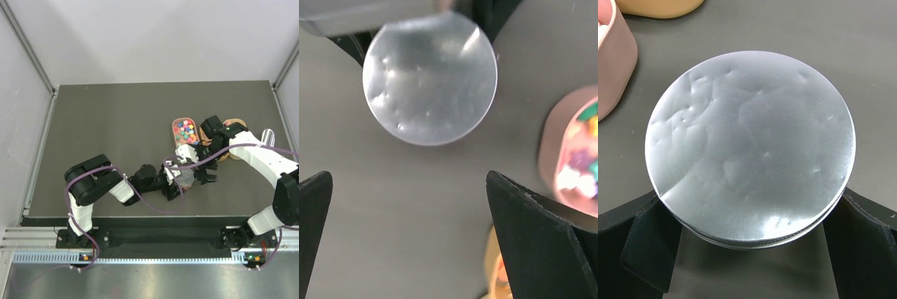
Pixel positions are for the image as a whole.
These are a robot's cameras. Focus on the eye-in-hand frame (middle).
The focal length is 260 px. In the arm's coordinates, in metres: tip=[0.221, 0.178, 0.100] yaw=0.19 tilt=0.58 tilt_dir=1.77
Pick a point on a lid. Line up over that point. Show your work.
Lid: pixel (429, 78)
Where the gripper would land: (410, 136)
Gap right in the picture ~ 0.012 m
Gap up in the picture ~ 0.055 m
Picture right, in the arm's axes = (cos(yaw), sin(yaw)) = (cos(0.19), sin(0.19)) = (0.982, 0.189)
Picture up, in the arm's axes = (-sin(yaw), cos(yaw)) = (-0.189, 0.982)
Move = gap right * picture right + gap up * picture up = 0.012 * (0.982, 0.189) + 0.055 * (-0.189, 0.982) = (0.001, 0.056) m
New position = tip + move = (0.221, 0.178) + (0.001, 0.056) = (0.222, 0.234) m
Length of the move = sqrt(0.001**2 + 0.056**2) = 0.056 m
Lined up before moving (within 0.02 m)? 0.056 >= 0.02, so no
